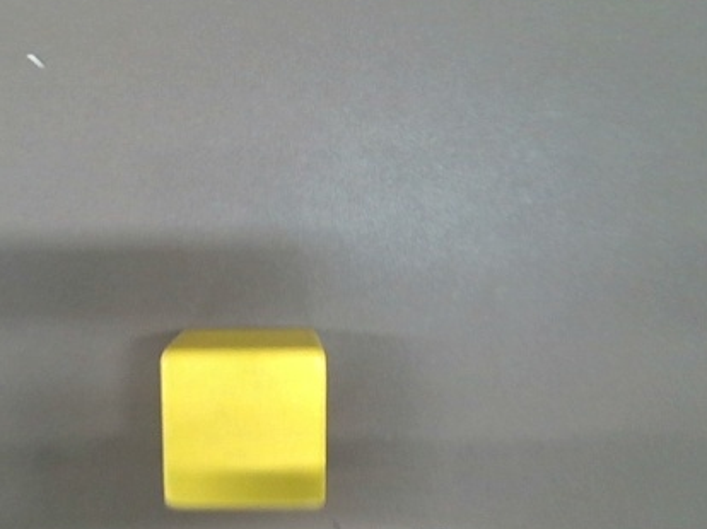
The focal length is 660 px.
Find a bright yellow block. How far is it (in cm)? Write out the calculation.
Location: (243, 391)
Edges: (163, 418), (325, 418)
Apparent size = 325 - 163 = 162 px
Actual size ≈ 4.8 cm
Distance = focal length · actual size / apparent size = 660 · 4.8 / 162 = 19.6 cm
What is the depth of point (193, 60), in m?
0.234
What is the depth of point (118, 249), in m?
0.242
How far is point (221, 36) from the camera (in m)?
0.233
